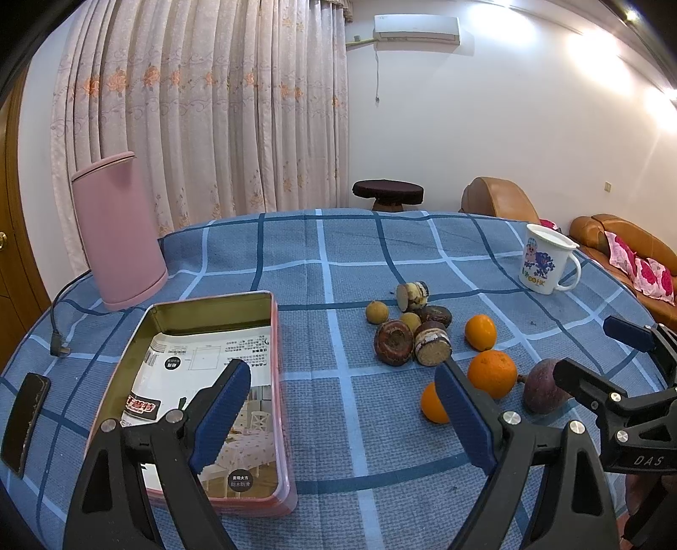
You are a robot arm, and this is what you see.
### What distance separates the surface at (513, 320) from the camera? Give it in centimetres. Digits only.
27.9

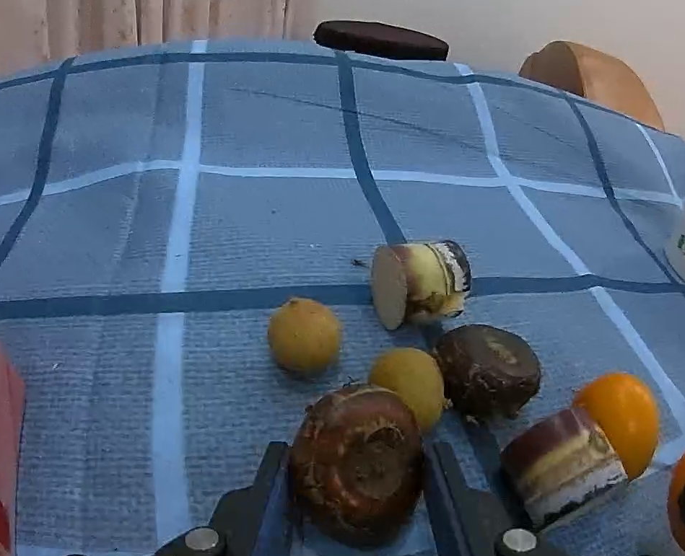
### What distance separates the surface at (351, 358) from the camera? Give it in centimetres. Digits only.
16.2

